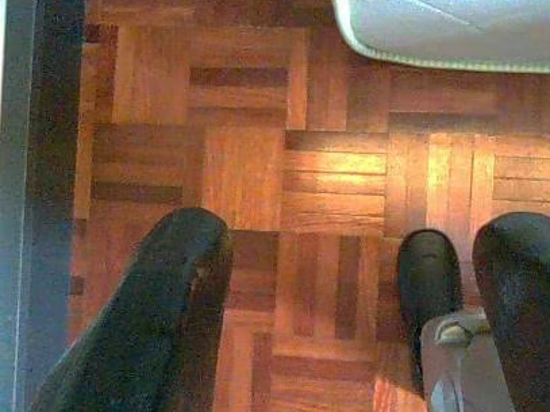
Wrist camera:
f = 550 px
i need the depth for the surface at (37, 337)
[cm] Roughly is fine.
The surface at (37, 337) sits about 67 centimeters away.

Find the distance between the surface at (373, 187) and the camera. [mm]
Roughly 645 millimeters.

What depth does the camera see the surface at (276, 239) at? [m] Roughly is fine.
0.67 meters from the camera.

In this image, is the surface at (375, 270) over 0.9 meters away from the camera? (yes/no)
No

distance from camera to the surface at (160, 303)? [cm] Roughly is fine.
Close to 7 centimeters.

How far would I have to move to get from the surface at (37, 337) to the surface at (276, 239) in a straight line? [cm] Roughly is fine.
Approximately 31 centimeters.

